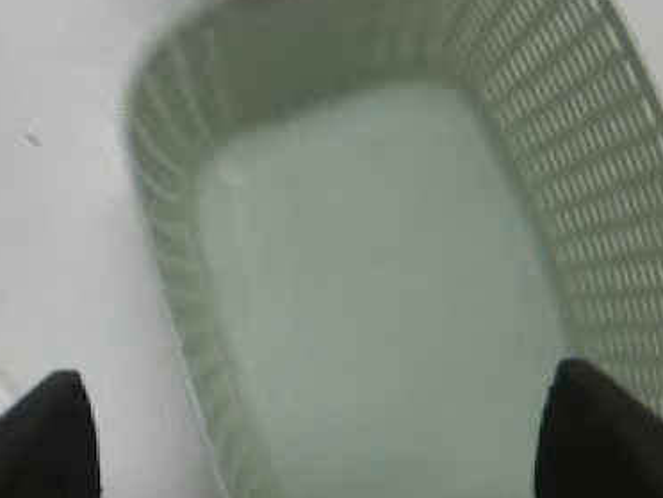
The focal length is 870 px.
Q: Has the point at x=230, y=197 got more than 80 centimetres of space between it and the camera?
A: no
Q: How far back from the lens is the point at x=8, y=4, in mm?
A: 316
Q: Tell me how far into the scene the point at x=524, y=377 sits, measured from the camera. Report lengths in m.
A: 0.324
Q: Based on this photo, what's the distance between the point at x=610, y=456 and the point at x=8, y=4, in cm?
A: 28.6
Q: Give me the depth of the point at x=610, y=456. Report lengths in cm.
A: 9.7
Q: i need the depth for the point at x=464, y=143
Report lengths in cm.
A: 32.6
